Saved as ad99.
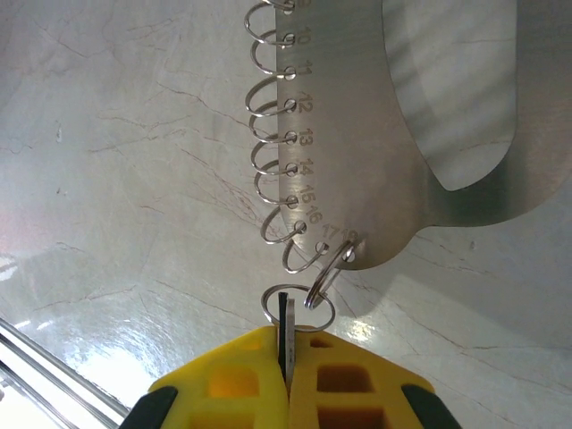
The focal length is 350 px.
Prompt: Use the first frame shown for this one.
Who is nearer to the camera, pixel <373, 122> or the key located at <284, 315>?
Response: key located at <284, 315>

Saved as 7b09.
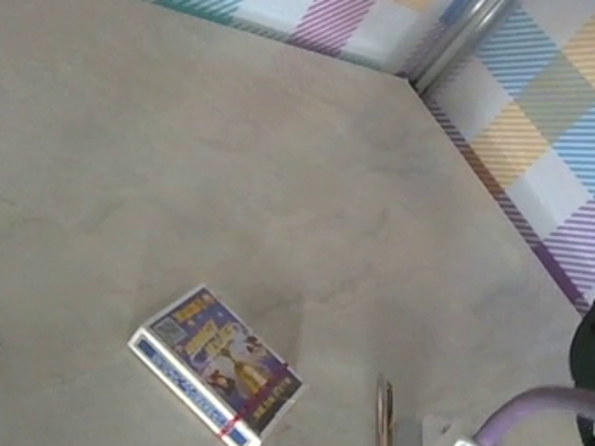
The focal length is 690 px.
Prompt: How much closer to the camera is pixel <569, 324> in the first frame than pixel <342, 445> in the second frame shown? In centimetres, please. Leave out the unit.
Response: 32.5

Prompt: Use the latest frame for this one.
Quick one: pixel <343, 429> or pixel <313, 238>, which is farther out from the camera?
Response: pixel <313, 238>

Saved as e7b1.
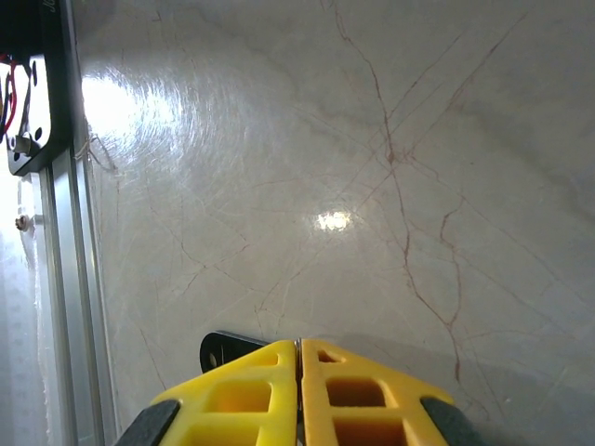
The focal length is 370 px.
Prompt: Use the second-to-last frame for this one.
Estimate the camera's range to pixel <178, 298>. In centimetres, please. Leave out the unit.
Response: 42.5

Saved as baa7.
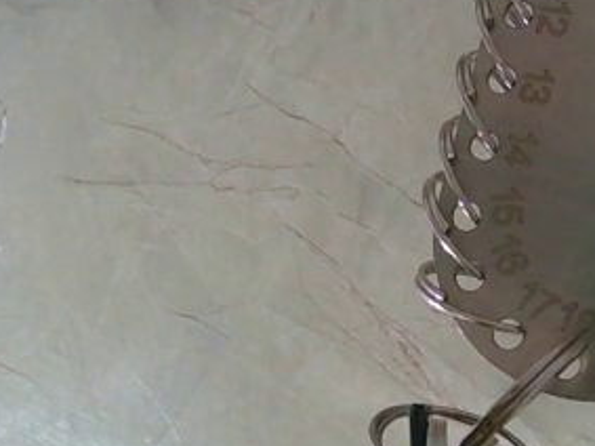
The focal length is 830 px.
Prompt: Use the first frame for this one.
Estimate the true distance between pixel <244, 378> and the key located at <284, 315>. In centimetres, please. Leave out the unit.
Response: 1.6

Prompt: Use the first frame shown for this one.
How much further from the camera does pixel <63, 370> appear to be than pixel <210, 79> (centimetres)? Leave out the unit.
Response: 11.3

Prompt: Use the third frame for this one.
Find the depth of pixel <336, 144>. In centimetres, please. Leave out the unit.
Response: 9.7

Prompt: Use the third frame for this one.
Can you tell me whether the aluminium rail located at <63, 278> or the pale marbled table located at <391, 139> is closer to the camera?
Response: pale marbled table

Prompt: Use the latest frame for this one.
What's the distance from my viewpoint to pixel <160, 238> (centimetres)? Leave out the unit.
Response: 21.8

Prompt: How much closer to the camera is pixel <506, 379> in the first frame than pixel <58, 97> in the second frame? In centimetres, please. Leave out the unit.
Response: 38.9

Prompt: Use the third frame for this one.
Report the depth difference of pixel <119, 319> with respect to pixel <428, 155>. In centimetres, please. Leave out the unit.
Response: 8.3

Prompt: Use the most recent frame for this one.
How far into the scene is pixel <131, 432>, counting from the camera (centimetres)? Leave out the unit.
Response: 23.1

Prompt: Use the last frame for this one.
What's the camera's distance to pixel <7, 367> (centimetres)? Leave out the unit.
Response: 26.2

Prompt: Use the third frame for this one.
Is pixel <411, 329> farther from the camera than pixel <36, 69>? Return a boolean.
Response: false

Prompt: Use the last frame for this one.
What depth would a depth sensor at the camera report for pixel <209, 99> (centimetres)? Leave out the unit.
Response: 20.4

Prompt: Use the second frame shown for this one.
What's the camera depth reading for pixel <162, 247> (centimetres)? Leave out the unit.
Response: 44.9

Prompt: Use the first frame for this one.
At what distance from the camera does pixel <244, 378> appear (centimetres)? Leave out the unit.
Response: 7.2

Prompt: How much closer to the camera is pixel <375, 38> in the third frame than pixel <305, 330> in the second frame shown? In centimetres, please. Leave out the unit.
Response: 38.1

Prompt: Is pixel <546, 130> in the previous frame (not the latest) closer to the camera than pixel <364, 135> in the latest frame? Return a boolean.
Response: true

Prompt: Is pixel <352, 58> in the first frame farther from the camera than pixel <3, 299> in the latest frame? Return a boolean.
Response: false

